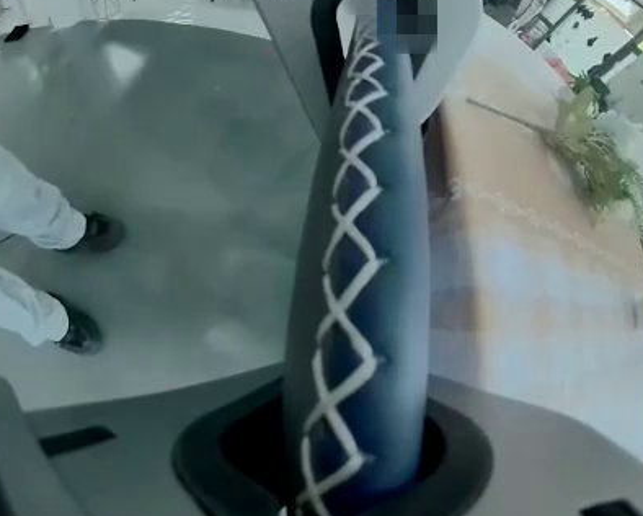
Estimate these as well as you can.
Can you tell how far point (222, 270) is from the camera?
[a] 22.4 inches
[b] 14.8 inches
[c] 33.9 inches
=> c
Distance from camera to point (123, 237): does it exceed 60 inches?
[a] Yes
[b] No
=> b
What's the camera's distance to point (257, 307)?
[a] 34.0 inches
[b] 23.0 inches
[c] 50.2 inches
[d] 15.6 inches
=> a
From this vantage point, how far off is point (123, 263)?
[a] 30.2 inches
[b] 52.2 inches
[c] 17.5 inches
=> a
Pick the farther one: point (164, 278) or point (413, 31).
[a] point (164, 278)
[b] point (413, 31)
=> a
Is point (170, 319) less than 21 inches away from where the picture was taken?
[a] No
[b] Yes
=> a
